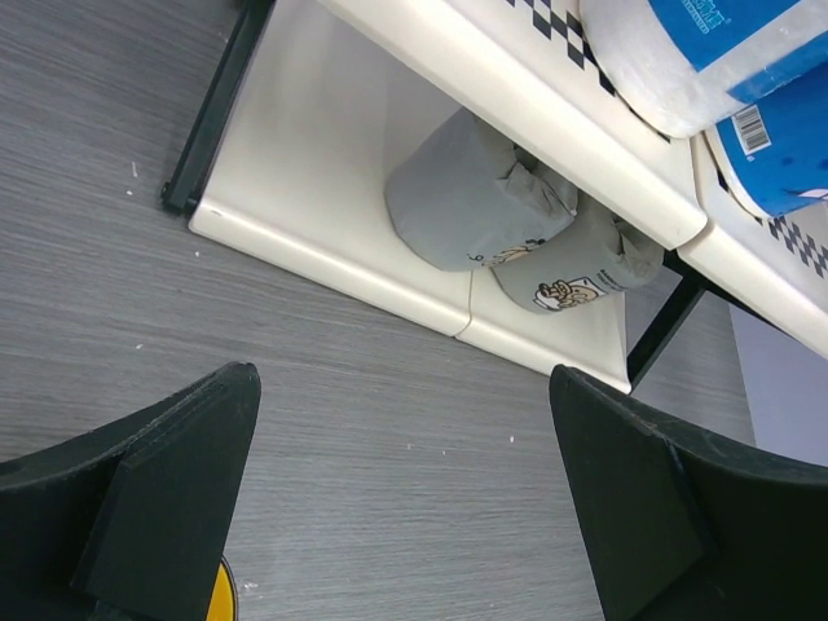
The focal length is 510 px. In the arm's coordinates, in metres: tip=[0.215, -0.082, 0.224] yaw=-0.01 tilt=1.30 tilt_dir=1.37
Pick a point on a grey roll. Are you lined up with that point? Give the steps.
Grey roll: pixel (472, 201)
Going straight down, the gripper lands at: (210, 444)
Offset right in the image ≈ 0.125 m
Offset up in the image ≈ 0.161 m
Image right, in the arm's axes = (cos(yaw), sin(yaw)) = (cos(-0.01), sin(-0.01)) = (1.000, -0.010)
Image up, in the arm's axes = (-sin(yaw), cos(yaw)) = (0.010, 1.000)
Move = offset right × image right + offset up × image up = 0.125 × (1.000, -0.010) + 0.161 × (0.010, 1.000) = (0.127, 0.160) m
New position = tip + move = (0.215, -0.082) + (0.127, 0.160) = (0.342, 0.078) m
Length of the move = √(0.127² + 0.160²) = 0.204 m
Lined up (within 0.02 m)? 0.204 ≥ 0.02, so no
